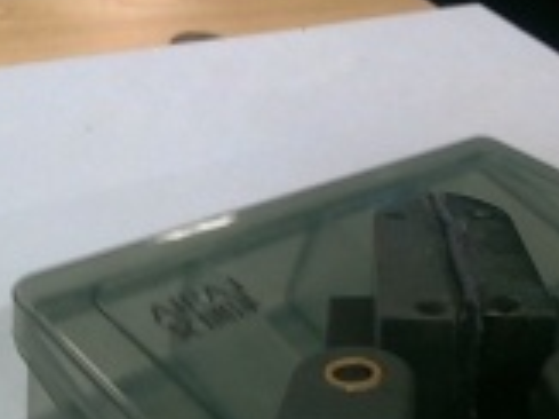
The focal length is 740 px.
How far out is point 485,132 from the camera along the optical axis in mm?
401

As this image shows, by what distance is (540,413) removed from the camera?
2.75 inches

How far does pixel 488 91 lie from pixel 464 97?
2.4 cm

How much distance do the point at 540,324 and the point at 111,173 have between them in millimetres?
232

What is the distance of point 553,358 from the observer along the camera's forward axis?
73 mm

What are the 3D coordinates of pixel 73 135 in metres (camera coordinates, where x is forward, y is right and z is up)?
(0.302, -0.080, 0.029)

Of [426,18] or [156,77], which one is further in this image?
[426,18]

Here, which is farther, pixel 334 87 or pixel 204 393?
pixel 334 87

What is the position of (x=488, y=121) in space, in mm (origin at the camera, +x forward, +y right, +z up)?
(409, 118, 49)

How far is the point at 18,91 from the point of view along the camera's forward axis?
0.317 metres

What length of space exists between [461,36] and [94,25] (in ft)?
0.778

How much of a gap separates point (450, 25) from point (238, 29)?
150 millimetres

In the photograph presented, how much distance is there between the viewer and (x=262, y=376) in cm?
17.6

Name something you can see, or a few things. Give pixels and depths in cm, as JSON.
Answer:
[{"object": "lid", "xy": [324, 259], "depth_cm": 21.7}]

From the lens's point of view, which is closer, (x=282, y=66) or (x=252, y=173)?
(x=252, y=173)

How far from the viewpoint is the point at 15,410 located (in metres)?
0.200

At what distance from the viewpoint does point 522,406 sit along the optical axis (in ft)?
0.259

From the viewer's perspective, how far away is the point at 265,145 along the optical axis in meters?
0.333
